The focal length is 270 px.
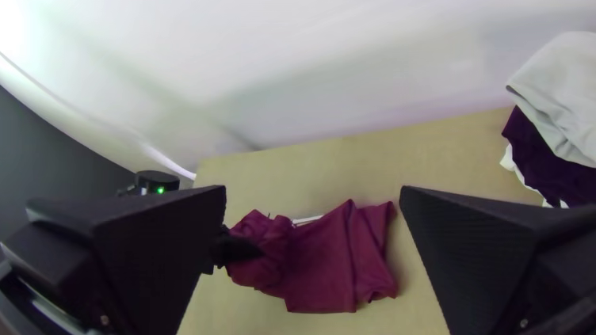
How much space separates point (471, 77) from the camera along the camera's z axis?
1.463 feet

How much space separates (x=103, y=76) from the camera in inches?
25.63

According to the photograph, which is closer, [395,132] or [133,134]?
[395,132]

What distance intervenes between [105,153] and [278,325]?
56.83 inches

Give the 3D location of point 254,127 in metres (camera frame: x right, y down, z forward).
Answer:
(-0.133, -0.119, 0.805)

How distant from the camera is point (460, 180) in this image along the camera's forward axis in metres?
0.40

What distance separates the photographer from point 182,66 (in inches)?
23.16

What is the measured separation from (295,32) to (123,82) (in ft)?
1.87

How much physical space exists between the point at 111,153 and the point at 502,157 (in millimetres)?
1724

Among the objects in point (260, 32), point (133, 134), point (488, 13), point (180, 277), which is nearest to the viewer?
point (180, 277)

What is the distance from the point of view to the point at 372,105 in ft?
2.02

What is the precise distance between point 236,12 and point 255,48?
0.317ft

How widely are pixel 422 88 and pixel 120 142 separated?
4.290ft

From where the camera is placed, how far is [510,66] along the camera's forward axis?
38.5 cm

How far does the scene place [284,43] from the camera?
0.49 meters

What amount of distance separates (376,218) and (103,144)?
4.714 ft

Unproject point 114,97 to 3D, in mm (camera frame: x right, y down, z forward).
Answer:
(-637, -209, 760)

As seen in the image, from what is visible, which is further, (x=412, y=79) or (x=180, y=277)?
(x=412, y=79)

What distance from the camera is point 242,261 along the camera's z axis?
417 mm

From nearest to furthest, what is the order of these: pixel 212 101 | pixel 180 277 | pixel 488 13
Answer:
pixel 180 277, pixel 488 13, pixel 212 101

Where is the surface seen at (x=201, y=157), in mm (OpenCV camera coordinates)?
(-412, -31, 1118)

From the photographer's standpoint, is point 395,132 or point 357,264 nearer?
point 357,264

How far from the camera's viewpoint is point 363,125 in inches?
27.52
